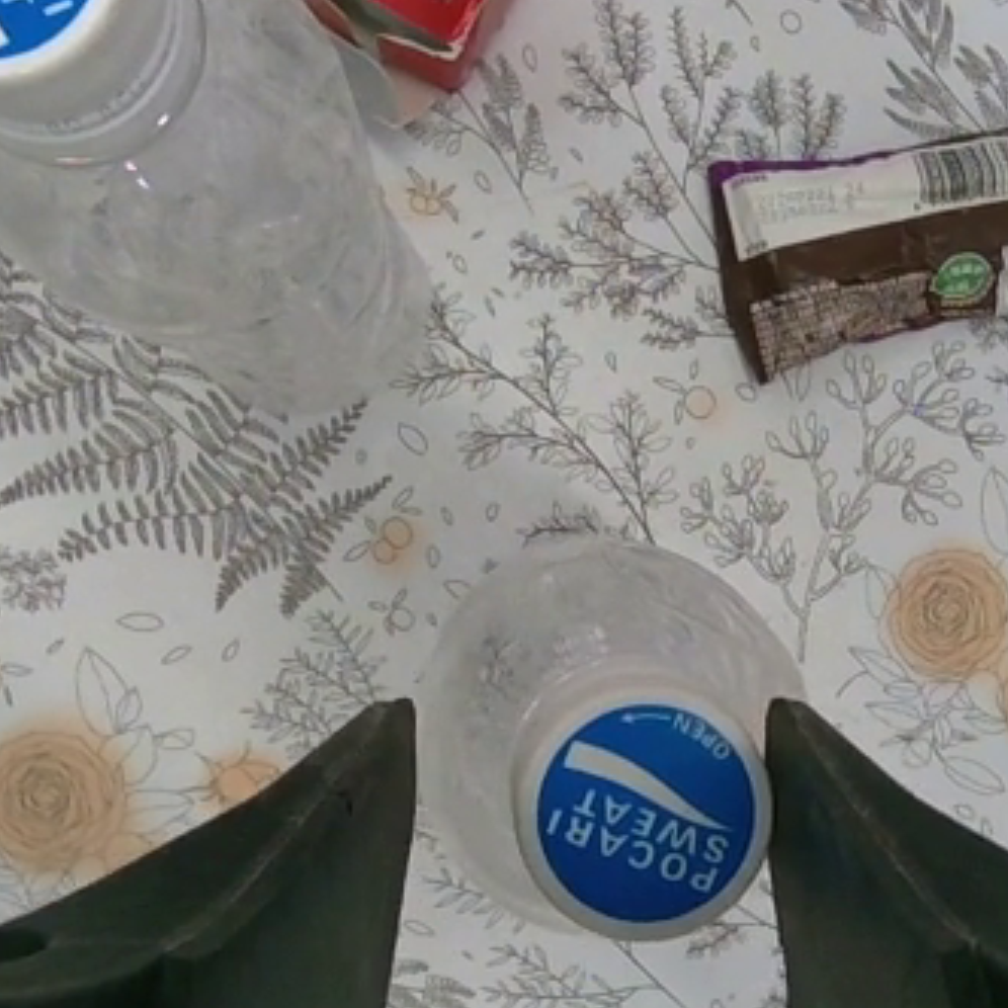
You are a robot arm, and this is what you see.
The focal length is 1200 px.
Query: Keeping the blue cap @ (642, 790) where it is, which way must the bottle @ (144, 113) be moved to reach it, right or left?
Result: right
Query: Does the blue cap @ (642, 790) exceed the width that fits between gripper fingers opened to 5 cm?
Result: no
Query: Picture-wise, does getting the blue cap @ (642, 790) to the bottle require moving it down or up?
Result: up
